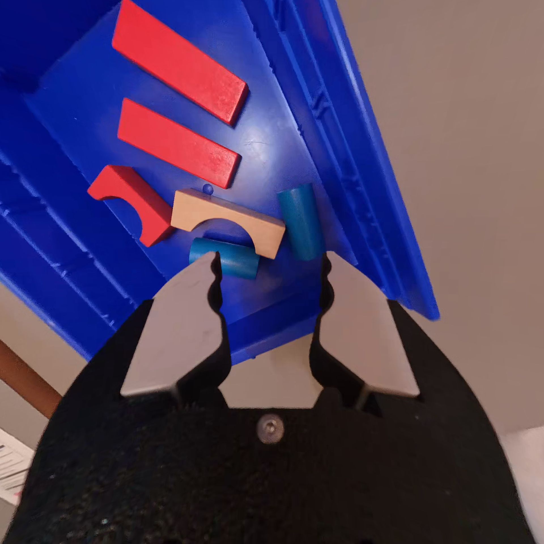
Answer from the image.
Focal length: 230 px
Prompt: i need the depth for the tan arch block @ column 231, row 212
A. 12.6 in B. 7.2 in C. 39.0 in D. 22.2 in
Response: B

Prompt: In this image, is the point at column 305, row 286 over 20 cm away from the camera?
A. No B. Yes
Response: B

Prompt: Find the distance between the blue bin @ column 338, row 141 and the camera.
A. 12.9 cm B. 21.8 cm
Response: A

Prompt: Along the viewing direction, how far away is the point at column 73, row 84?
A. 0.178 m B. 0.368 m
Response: A

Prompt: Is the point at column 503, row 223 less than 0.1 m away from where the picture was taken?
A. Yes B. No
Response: B

